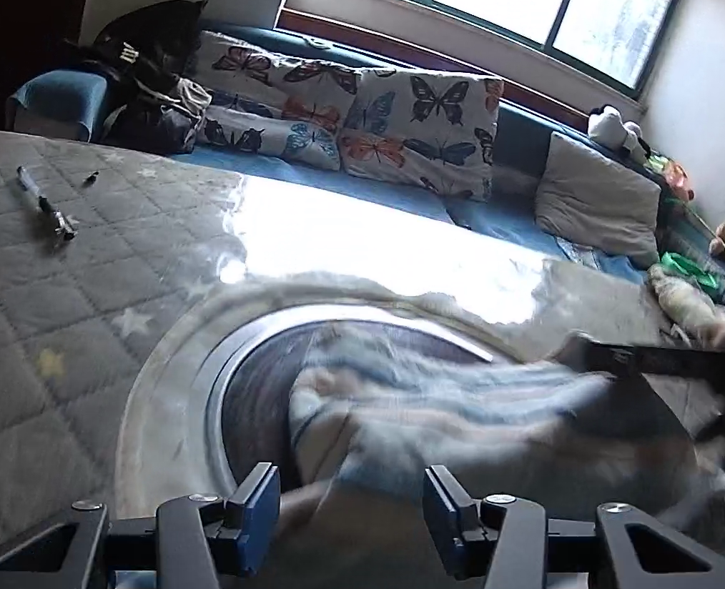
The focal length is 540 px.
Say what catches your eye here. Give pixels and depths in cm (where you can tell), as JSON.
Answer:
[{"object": "small cap", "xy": [89, 176], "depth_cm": 43.4}, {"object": "pen", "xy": [45, 206], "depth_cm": 35.8}, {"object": "blue-and-beige striped cloth", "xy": [420, 410]}]

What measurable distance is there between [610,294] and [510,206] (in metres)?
1.529

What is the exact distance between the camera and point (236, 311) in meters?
0.336

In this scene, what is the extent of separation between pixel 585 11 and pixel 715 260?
162.2 cm

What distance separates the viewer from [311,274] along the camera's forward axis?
404 mm

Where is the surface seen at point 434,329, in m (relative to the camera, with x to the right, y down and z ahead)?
(0.054, 0.026, 0.398)

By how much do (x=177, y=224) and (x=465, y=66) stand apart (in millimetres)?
2254

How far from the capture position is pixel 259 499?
0.352 feet

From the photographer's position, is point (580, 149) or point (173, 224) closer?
point (173, 224)

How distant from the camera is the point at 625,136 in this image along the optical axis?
2.111 meters

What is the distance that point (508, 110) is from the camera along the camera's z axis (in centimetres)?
198.1

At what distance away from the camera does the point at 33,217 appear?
0.356 m

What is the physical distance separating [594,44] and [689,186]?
1.031 metres

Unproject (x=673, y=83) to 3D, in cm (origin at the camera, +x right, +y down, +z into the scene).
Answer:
(176.6, -125.2, 249.1)

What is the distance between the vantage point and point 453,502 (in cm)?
10.4

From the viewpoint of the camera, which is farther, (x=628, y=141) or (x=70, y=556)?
(x=628, y=141)

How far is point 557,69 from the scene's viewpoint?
2583mm
